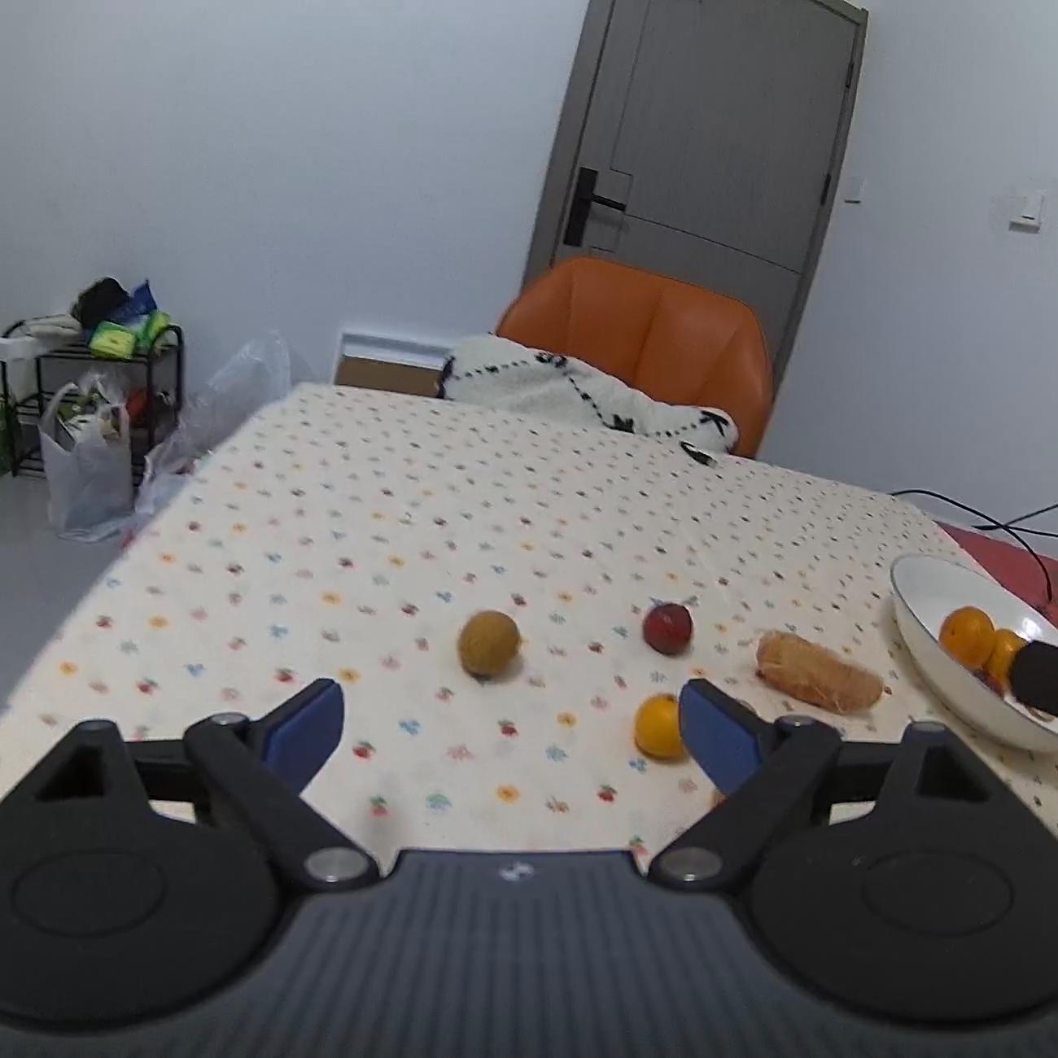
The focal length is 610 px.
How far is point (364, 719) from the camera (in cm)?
21.6
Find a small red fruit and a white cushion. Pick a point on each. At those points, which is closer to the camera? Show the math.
Small red fruit: pixel (668, 626), depth ≈ 28.6 cm
White cushion: pixel (579, 390), depth ≈ 91.7 cm
Comparison: 28.6 < 91.7
Answer: small red fruit
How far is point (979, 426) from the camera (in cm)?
98.2
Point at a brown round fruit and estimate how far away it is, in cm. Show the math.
Position in the image: (489, 644)
Edges: (489, 609), (489, 679)
Apparent span = 679 − 609 = 70 px
Actual span ≈ 2.9 cm
Distance from the camera = focal length × actual span ÷ apparent span = 610 × 2.9 ÷ 70 = 25.3 cm
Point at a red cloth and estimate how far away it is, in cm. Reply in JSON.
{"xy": [1026, 561], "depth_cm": 59.4}
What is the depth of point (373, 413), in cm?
50.1
